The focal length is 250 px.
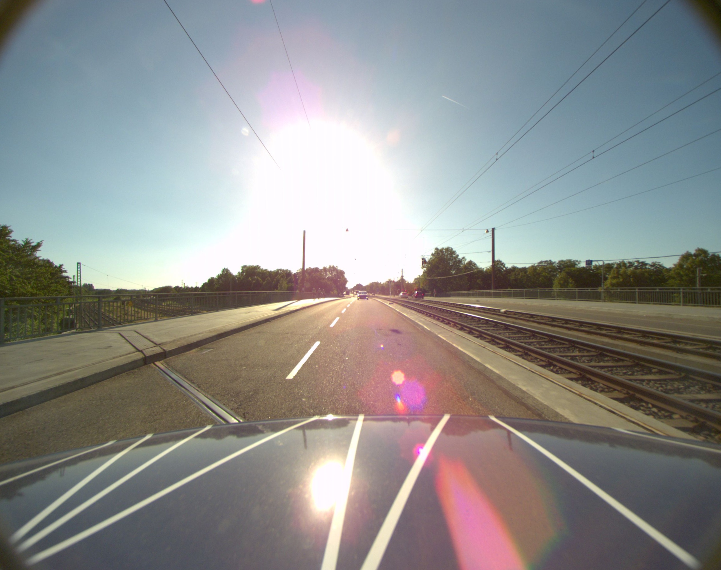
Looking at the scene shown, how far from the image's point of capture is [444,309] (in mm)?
16976

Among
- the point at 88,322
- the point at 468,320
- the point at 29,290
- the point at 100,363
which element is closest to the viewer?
the point at 100,363

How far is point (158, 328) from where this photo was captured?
9.62 metres

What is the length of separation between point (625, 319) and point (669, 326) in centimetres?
205

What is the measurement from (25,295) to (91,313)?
22125mm

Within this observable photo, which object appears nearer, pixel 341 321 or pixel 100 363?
pixel 100 363

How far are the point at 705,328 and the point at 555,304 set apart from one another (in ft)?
37.3

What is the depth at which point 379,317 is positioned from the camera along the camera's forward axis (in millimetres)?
13140

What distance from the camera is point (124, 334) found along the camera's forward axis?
854cm

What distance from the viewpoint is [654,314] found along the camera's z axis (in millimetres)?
13817

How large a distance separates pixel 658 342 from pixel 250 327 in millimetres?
12990

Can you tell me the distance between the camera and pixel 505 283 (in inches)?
2936

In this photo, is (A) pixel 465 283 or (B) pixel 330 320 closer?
(B) pixel 330 320

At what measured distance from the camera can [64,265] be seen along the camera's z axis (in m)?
50.2

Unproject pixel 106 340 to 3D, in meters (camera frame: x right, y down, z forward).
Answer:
(-7.60, 1.57, 7.52)

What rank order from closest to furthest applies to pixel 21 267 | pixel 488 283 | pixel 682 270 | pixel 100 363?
pixel 100 363, pixel 21 267, pixel 682 270, pixel 488 283

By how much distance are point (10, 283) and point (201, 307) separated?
61.9 ft

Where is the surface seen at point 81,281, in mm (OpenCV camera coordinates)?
(-47459, -1050, 42847)

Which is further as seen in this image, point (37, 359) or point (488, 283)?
point (488, 283)

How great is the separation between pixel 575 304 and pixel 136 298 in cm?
2815

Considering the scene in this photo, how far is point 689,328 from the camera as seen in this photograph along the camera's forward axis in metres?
9.93

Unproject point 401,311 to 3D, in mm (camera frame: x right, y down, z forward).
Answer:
(2234, 1351, 14198)

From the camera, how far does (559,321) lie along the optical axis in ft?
33.7
